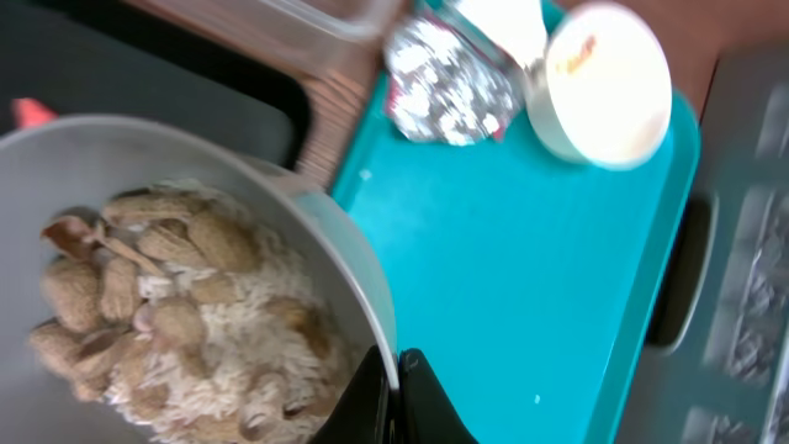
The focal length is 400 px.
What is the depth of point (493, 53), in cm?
27.0
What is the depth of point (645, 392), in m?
0.355
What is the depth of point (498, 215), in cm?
32.1
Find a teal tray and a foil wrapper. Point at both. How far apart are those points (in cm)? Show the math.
Teal tray: at (522, 239), depth ≈ 32.8 cm
Foil wrapper: at (456, 99), depth ≈ 27.7 cm
Offset across the image ≈ 11.7 cm
Depth offset = 32.8 − 27.7 = 5.1 cm
Straight-line distance = √(offset across the image² + depth offset²) = √(11.7² + 5.1²) = 12.8 cm
